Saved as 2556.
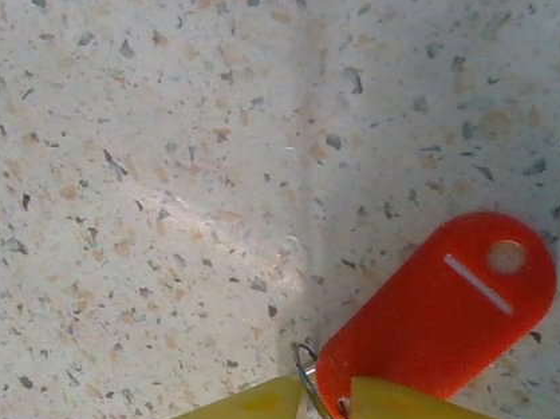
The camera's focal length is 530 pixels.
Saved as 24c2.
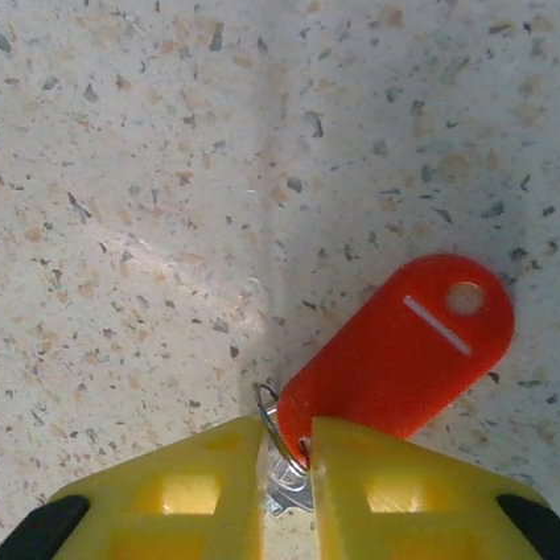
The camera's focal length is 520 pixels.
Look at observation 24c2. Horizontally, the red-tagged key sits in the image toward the right.
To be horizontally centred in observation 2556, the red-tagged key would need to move left.
